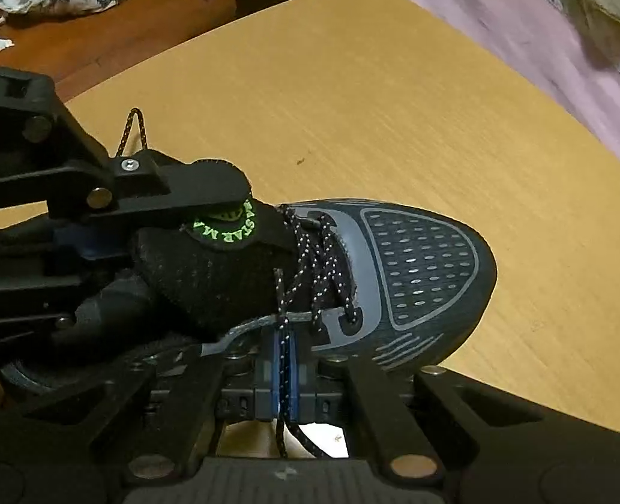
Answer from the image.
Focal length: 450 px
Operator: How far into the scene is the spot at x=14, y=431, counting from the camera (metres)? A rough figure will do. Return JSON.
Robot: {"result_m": 0.06}
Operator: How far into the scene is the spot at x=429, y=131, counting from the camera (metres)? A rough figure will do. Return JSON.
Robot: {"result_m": 0.34}
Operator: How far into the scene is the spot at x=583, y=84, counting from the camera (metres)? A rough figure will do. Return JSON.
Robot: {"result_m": 0.39}
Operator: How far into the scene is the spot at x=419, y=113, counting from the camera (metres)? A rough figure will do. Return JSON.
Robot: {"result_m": 0.35}
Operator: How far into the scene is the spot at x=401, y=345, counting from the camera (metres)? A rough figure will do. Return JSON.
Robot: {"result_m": 0.18}
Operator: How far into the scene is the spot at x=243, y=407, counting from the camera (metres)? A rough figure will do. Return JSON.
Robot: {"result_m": 0.10}
